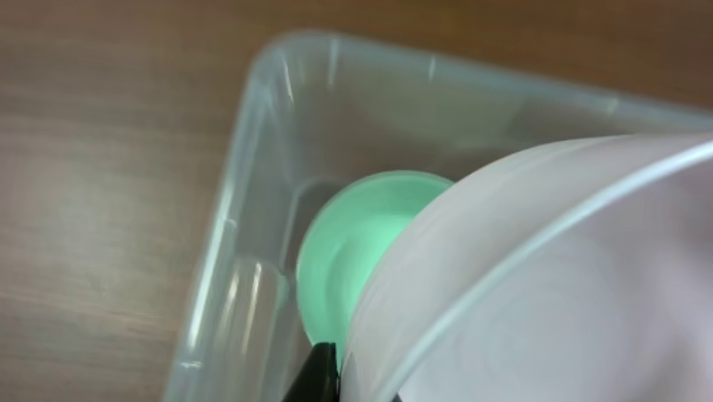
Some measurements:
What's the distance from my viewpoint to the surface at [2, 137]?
About 0.304 m
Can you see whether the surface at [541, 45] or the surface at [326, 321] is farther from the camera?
The surface at [541, 45]
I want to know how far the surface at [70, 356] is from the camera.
About 0.269 m
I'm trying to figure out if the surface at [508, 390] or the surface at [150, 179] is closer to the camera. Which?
The surface at [508, 390]
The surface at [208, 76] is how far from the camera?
About 0.331 m
